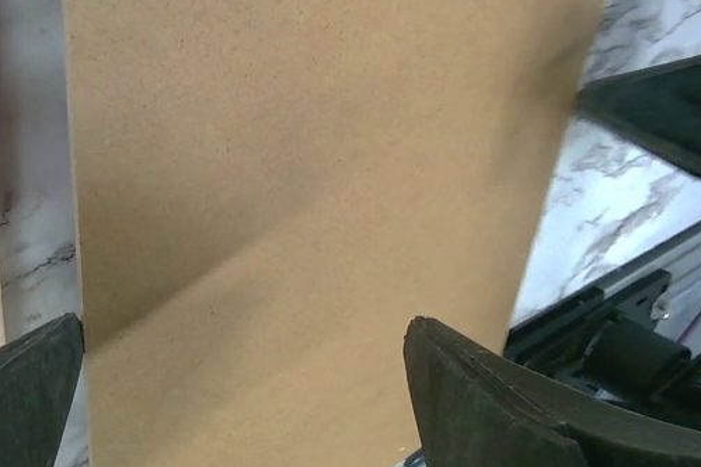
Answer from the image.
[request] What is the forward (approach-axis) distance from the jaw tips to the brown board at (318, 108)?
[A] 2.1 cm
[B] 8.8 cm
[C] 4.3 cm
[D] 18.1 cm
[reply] B
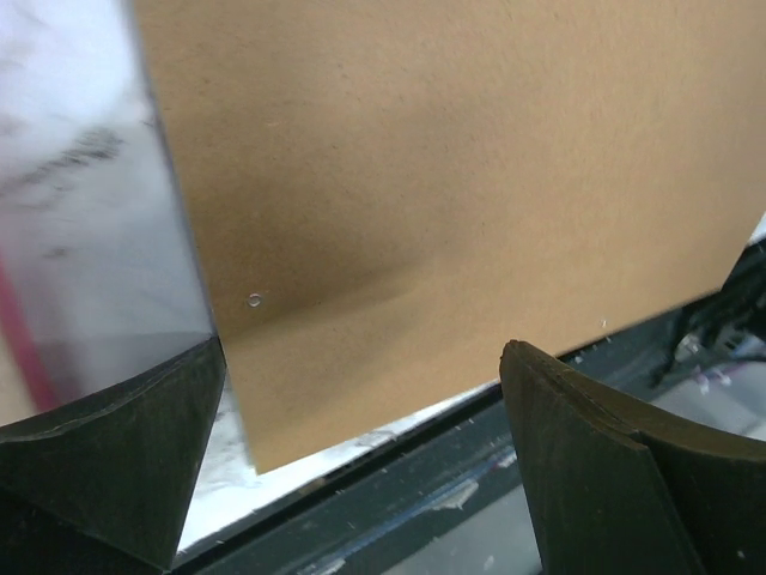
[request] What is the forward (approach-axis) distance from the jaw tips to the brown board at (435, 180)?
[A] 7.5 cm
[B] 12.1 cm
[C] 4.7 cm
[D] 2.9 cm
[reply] C
